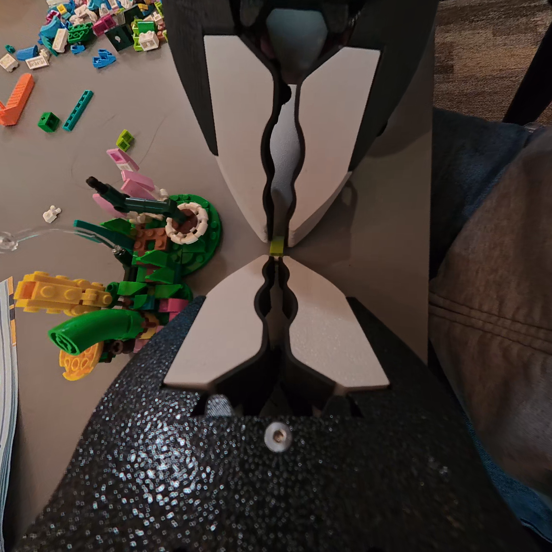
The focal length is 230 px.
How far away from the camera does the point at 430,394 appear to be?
0.062m

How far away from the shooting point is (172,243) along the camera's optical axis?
0.159 m

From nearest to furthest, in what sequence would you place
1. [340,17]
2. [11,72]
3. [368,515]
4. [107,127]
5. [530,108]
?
[368,515], [340,17], [107,127], [11,72], [530,108]

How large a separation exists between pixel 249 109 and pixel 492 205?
0.205 metres

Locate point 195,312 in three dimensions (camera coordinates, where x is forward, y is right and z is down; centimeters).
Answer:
(8.7, -3.0, 1.4)

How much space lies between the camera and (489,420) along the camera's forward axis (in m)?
0.153

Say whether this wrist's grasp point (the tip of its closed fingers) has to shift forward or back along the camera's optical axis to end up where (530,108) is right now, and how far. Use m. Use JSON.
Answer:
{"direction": "forward", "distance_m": 0.177}

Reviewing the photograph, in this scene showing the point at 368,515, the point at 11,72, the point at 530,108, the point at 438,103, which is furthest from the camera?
the point at 438,103

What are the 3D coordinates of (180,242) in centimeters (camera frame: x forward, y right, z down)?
(14.4, -5.9, -2.1)

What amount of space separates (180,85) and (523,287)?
0.319 m

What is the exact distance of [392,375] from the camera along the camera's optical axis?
66mm

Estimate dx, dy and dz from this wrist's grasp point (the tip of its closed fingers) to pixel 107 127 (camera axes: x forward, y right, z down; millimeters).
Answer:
(73, -158, -129)

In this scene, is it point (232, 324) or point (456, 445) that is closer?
point (456, 445)

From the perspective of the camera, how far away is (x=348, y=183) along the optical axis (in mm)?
156

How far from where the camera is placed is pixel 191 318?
0.277ft

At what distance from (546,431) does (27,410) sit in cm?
29.9

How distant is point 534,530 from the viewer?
197 mm

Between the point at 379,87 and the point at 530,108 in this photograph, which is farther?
the point at 530,108

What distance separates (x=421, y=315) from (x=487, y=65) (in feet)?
4.829

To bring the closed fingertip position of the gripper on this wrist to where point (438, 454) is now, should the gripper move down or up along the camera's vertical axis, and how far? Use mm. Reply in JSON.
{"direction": "down", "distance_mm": 48}

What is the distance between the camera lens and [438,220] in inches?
10.57

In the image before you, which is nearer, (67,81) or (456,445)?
(456,445)

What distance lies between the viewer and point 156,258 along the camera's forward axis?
128 millimetres

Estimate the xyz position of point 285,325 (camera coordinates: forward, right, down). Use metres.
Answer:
(0.137, 0.006, 0.030)

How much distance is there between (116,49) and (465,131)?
1.283 feet

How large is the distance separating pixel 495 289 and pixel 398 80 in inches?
6.40

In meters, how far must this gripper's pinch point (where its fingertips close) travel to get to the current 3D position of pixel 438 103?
1.282
